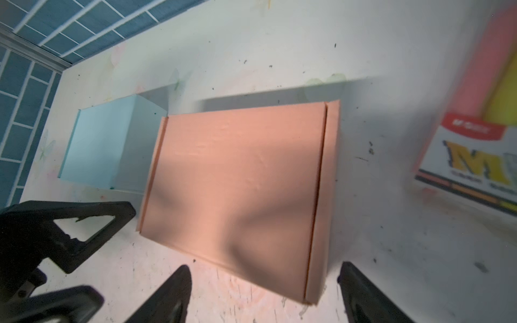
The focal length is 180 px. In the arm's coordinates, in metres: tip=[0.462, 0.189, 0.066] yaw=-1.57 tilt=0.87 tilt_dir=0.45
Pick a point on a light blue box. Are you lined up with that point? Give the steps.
Light blue box: at (97, 143)
Where the gripper would land if lowered vertically: (270, 268)
Gap right in the image ≈ -0.228 m
Gap up in the image ≈ 0.116 m
Image right, in the arm's axes = (cos(yaw), sin(yaw)) = (cos(-1.57), sin(-1.57)) = (0.001, -1.000)
Image up, in the arm's axes = (-sin(yaw), cos(yaw)) = (1.000, 0.001)
Move = gap right × image right + gap up × image up = -0.228 × (0.001, -1.000) + 0.116 × (1.000, 0.001) = (0.116, 0.228) m
New position = tip + move = (0.462, 0.189) + (0.116, 0.228) = (0.578, 0.417) m
Distance to move = √(0.116² + 0.228²) = 0.256 m
Lined up (within 0.02 m)? 0.256 ≥ 0.02, so no
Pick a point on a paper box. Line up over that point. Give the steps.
Paper box: at (237, 190)
Where the gripper would land if lowered vertically: (270, 268)
Gap right in the image ≈ -0.020 m
Gap up in the image ≈ 0.043 m
Image right, in the arm's axes = (cos(yaw), sin(yaw)) = (cos(-1.57), sin(-1.57)) = (0.001, -1.000)
Image up, in the arm's axes = (-sin(yaw), cos(yaw)) = (1.000, 0.001)
Move = gap right × image right + gap up × image up = -0.020 × (0.001, -1.000) + 0.043 × (1.000, 0.001) = (0.043, 0.020) m
New position = tip + move = (0.462, 0.189) + (0.043, 0.020) = (0.505, 0.209) m
Distance to move = √(0.043² + 0.020²) = 0.047 m
Lined up already (within 0.02 m)? 0.047 ≥ 0.02, so no
